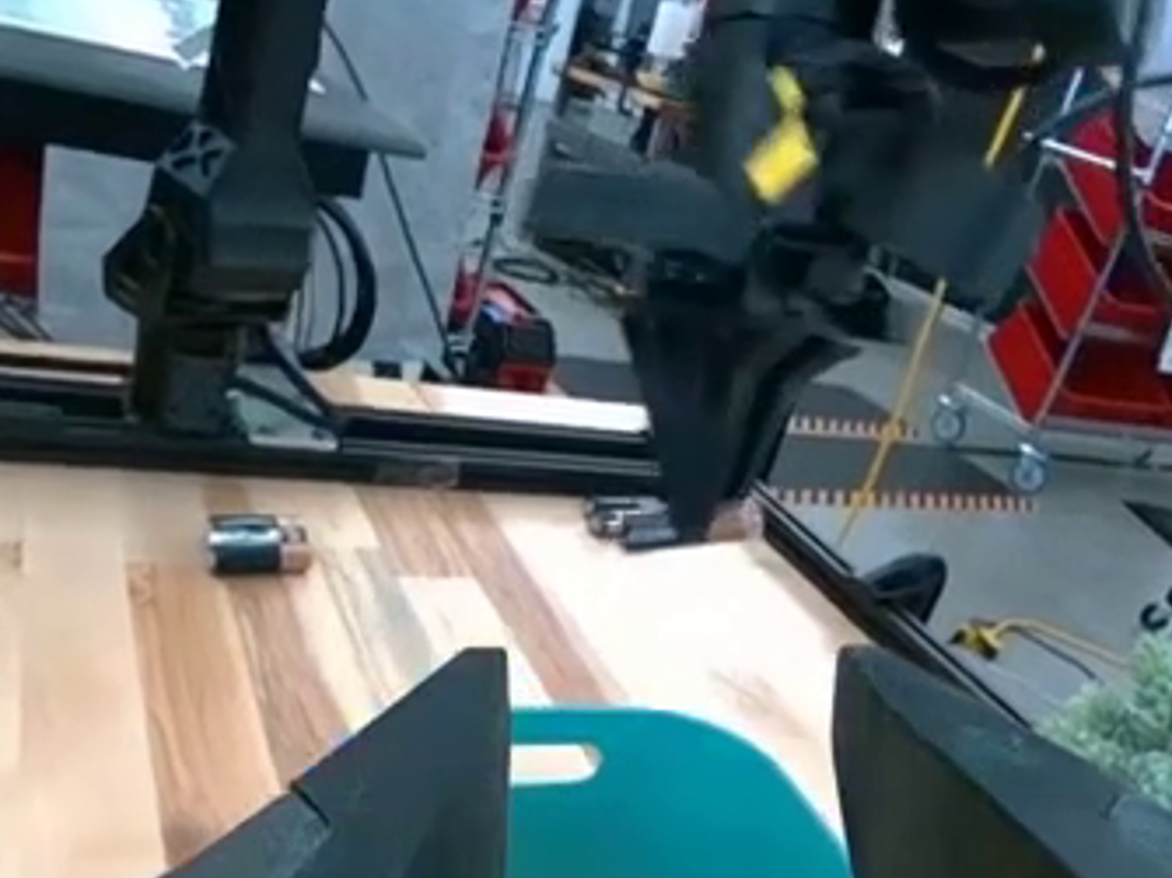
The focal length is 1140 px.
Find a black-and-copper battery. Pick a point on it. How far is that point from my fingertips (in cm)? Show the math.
Where the fingertips would meet: pixel (665, 700), depth ≈ 10.9 cm
Black-and-copper battery: pixel (257, 547), depth ≈ 54.4 cm
Forward = object depth - fingertip depth = 54.4 - 10.9 = 43.5 cm
Right of the fingertips ≈ -15.3 cm
Down from the fingertips ≈ 0.1 cm
Distance = √(forward² + right² + down²) = √(43.5² + (-15.3)² + 0.1²) = 46.1 cm
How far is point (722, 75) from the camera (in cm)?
34.4
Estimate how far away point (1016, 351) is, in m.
3.916
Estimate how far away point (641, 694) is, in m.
0.539
